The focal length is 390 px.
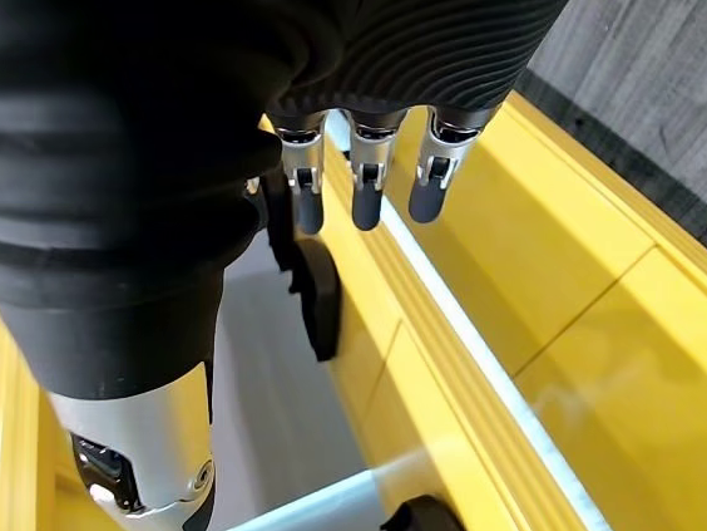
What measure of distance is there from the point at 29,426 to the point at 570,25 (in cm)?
102.5

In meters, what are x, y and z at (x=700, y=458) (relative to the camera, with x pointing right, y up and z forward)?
(0.450, -0.251, 0.521)

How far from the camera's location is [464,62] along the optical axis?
0.086 metres

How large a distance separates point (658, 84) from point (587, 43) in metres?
0.173

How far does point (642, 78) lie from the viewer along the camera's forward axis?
0.690 metres

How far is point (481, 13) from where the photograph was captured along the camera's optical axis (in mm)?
76

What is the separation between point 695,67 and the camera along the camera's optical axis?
61.3cm

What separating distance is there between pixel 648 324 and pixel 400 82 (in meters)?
0.613

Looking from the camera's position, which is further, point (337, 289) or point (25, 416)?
point (337, 289)

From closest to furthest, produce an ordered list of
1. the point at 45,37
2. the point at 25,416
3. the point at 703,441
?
the point at 45,37 < the point at 25,416 < the point at 703,441

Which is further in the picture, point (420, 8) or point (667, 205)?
point (667, 205)

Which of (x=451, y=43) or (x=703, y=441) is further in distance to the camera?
(x=703, y=441)

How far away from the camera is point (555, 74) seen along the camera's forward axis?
857 mm

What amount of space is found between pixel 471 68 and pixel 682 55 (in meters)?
0.766

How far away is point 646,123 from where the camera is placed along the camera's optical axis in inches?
27.49

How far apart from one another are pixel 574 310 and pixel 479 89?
0.653 metres

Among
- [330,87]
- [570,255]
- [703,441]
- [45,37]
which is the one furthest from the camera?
[570,255]

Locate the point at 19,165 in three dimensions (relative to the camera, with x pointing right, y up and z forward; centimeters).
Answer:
(-4.2, 1.2, 4.8)

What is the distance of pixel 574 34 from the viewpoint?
80.0 centimetres

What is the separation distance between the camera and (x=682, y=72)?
631 mm

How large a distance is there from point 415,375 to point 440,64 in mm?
357

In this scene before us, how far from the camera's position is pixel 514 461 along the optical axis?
31.3 cm

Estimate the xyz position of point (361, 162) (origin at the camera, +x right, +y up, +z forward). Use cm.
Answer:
(0.3, 4.2, 16.4)
